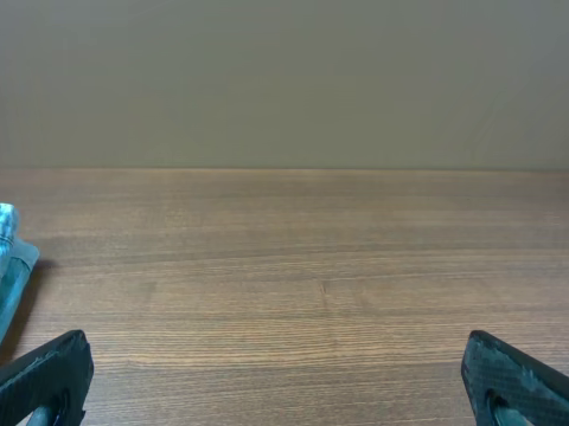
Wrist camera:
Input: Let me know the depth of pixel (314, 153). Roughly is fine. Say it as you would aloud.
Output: Sixty-two centimetres.
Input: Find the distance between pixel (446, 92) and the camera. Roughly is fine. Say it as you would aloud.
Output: Fifty-nine centimetres.
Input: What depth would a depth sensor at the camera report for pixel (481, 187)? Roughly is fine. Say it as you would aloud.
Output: Sixty centimetres.
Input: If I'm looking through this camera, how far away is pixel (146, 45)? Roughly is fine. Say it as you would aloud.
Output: Fifty-two centimetres.
